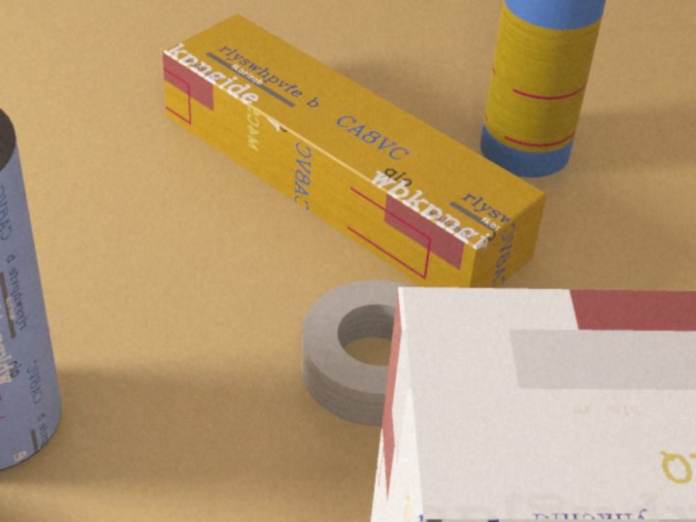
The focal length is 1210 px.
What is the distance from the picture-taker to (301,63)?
55.5cm

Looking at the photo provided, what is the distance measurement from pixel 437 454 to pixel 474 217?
0.25 meters

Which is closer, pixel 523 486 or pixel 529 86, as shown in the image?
pixel 523 486

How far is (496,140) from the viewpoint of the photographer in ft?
1.84

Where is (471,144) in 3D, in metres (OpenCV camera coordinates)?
(0.059, -0.056, 0.581)

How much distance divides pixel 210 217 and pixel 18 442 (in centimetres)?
14.8

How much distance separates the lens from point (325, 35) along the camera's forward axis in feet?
2.10

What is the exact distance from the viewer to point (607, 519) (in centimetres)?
23.7

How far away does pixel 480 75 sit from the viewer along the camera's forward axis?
24.53 inches

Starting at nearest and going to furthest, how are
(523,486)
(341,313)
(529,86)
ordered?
1. (523,486)
2. (341,313)
3. (529,86)

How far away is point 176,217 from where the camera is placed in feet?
1.75

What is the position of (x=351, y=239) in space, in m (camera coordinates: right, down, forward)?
(0.002, -0.010, 0.527)

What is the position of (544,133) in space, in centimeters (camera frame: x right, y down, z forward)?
(8.9, -5.8, 54.7)

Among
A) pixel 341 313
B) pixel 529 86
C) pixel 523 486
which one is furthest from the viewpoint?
pixel 529 86

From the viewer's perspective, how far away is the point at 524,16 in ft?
1.68

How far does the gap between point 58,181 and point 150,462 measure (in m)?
0.16

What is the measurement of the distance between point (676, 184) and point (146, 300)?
0.829 feet

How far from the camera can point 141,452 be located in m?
0.44

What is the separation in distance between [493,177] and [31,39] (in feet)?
0.87

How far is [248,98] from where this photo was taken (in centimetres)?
53.4

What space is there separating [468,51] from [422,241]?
0.592 feet

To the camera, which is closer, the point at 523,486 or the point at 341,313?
the point at 523,486
